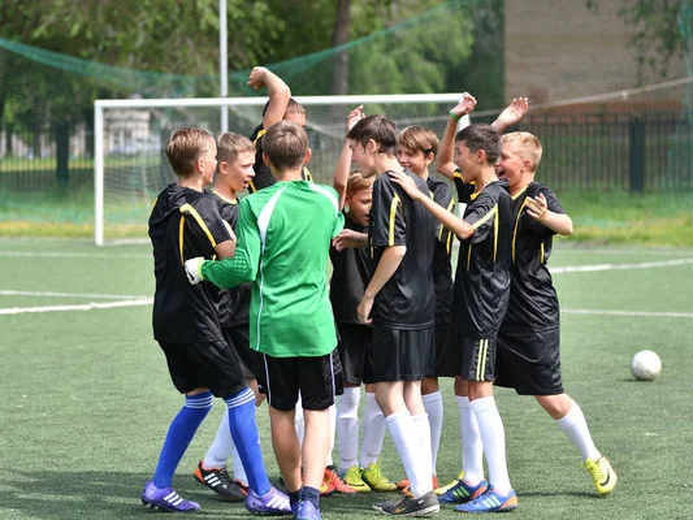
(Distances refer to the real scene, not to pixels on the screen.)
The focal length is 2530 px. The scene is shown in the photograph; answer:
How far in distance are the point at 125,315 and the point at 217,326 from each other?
13.8 m

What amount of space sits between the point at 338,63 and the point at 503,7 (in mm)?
17233

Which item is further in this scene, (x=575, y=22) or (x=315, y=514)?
(x=575, y=22)

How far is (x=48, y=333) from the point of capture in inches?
865

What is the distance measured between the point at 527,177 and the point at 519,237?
290mm

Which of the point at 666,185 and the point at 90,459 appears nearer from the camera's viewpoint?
the point at 90,459

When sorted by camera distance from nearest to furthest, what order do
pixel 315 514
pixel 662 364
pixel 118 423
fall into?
pixel 315 514 → pixel 118 423 → pixel 662 364

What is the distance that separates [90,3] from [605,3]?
12.4 meters

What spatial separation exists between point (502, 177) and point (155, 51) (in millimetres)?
50249

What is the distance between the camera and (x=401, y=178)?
1050 cm

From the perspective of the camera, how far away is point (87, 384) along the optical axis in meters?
17.1

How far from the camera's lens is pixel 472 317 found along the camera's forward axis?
10943mm

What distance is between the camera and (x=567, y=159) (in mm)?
52702

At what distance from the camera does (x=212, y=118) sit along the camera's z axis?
143ft

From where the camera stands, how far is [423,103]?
4042cm

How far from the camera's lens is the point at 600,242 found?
40.7 m

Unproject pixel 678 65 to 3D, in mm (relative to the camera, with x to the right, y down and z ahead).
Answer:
(5926, -3474, 45164)

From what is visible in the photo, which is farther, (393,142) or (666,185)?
(666,185)

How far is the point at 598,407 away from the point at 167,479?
5.03 meters

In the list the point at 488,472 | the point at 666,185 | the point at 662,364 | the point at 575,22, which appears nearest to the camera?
the point at 488,472

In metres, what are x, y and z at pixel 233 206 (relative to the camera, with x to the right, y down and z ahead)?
(-0.50, -0.24, 11.12)

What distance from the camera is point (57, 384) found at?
56.3 ft

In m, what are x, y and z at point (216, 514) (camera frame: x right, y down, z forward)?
(-0.56, 1.10, 10.97)
